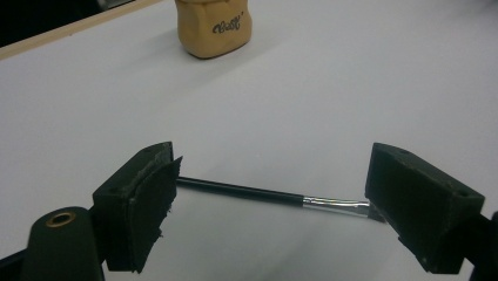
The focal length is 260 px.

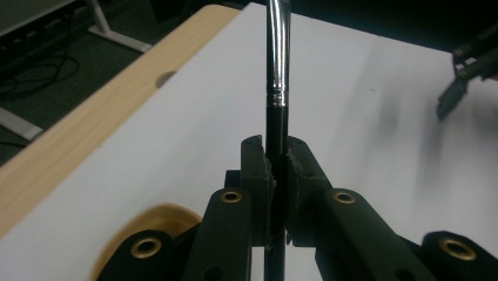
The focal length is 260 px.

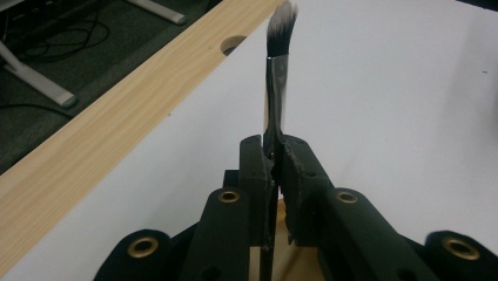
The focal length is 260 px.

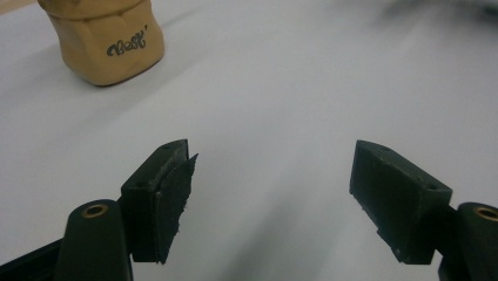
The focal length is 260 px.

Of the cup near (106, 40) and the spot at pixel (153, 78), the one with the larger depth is the spot at pixel (153, 78).
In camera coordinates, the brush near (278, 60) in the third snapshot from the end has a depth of eighty-seven millimetres.
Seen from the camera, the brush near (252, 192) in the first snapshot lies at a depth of one hundred seventy-eight millimetres.
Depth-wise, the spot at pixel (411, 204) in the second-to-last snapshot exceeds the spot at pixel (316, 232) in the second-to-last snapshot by one hundred thirty-two millimetres.
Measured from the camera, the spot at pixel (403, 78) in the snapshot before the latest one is two hundred ninety-two millimetres away.
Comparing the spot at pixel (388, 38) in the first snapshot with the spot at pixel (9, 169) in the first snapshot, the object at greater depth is the spot at pixel (388, 38) in the first snapshot.
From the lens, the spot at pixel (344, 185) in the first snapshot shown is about one hundred eighty-one millimetres away.
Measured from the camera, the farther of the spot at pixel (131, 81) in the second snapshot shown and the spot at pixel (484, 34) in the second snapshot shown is the spot at pixel (131, 81) in the second snapshot shown.
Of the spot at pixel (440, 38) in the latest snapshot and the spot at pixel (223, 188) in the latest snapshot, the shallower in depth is the spot at pixel (223, 188) in the latest snapshot.
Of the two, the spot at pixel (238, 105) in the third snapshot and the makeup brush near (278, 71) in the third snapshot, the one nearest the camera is the makeup brush near (278, 71) in the third snapshot.
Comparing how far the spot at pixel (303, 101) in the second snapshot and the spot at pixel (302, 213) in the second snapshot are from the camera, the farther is the spot at pixel (303, 101) in the second snapshot.
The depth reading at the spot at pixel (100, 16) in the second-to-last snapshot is one thousand five hundred one millimetres.
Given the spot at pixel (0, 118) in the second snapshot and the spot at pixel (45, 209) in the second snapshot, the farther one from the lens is the spot at pixel (0, 118) in the second snapshot.
